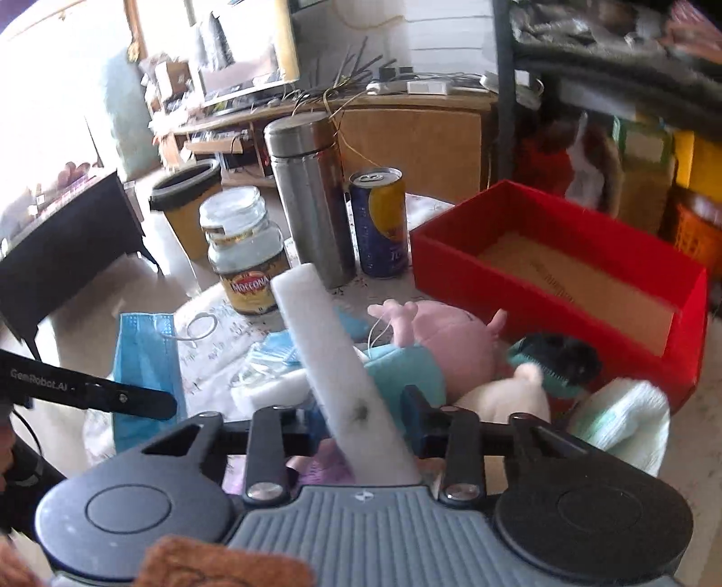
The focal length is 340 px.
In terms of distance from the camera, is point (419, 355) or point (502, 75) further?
point (502, 75)

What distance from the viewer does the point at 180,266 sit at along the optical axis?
1.064 m

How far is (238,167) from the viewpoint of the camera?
121.8cm

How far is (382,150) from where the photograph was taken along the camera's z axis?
759 mm

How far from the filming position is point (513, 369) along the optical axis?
0.194 m

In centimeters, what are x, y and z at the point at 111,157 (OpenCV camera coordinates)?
(-257.4, -158.8, 242.7)

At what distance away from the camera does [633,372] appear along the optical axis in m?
0.178

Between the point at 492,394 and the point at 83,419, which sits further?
the point at 83,419

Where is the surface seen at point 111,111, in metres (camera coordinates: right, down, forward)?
(-2.519, -2.012, 2.168)

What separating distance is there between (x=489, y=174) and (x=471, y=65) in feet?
1.360

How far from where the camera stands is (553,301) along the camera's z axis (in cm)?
21.6

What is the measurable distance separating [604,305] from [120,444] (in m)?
0.427

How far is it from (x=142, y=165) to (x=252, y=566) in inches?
153.44

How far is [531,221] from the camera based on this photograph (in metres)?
0.373

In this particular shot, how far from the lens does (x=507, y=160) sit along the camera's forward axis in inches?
22.45

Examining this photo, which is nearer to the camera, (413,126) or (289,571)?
(289,571)

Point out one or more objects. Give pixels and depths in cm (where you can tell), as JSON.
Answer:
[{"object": "steel flask", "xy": [312, 194], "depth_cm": 29.6}, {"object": "red box", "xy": [451, 253], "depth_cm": 27.7}, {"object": "white-green cloth", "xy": [627, 416], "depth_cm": 13.7}, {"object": "white sponge", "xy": [325, 343]}, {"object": "pink plush pig", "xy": [447, 343], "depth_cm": 20.2}, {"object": "yellow bin", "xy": [190, 203], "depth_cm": 86.8}]

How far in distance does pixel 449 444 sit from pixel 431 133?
28.39 inches
